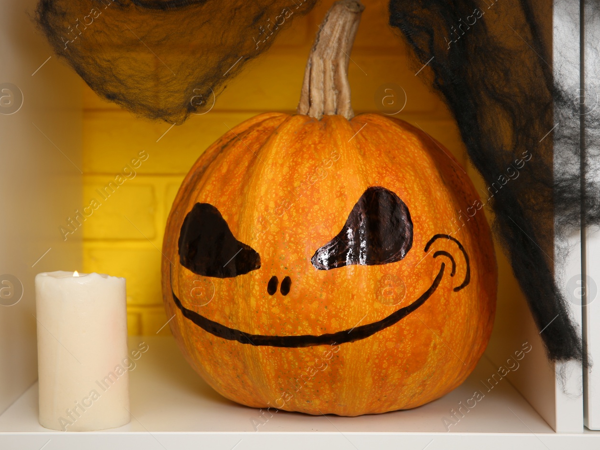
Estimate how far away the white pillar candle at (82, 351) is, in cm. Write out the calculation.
Edge pixels: (74, 271), (79, 431)
Real span: about 16.5 cm
Apparent span = sqrt((79 - 74)^2 + (431 - 271)^2) = 160 px
Focal length: about 590 px
Depth = focal length * real span / apparent span = 590 * 16.5 / 160 = 60.8 cm
